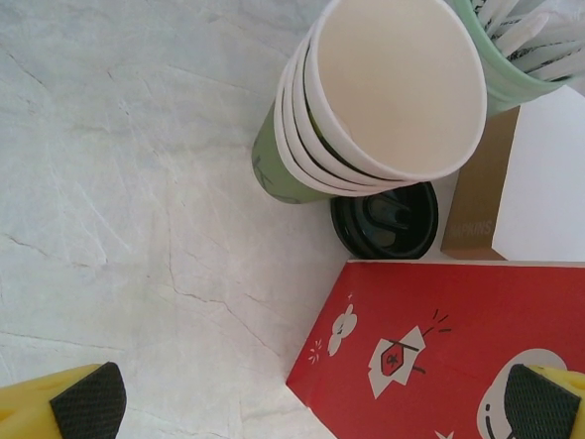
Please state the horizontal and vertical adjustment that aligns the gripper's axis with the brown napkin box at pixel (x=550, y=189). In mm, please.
right: 225 and down: 45
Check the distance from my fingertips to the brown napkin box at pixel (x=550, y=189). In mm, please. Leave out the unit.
361
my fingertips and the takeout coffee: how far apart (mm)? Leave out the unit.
232
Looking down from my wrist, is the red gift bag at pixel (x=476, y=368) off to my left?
Nope.
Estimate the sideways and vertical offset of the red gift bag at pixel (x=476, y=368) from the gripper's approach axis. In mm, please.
right: 67 and down: 45
